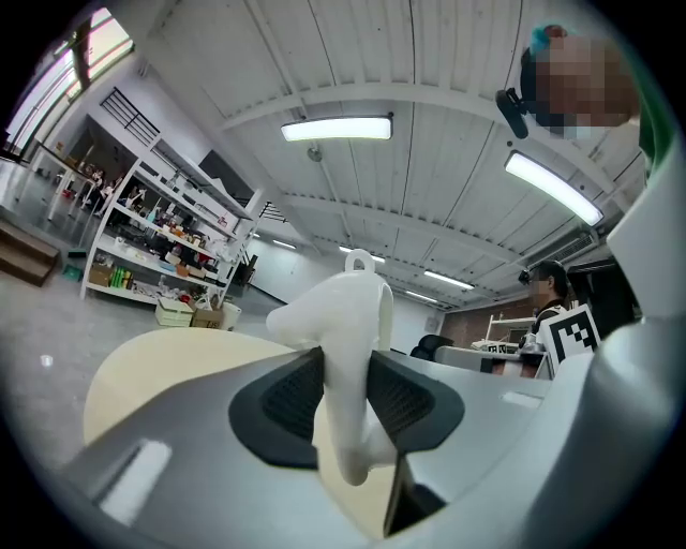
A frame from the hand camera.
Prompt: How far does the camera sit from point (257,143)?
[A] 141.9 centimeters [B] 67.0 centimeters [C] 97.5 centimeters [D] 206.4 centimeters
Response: D

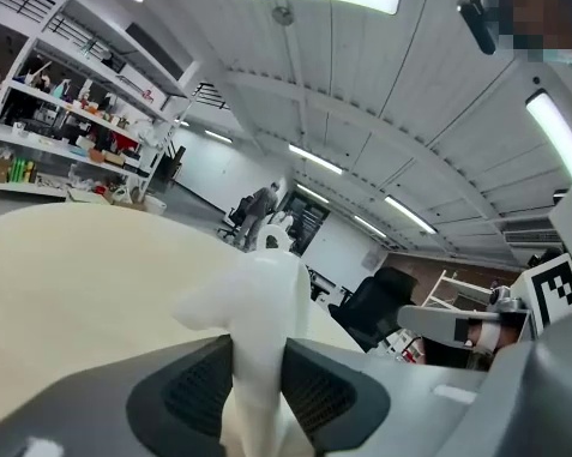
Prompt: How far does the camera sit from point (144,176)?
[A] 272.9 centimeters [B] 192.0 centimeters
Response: B

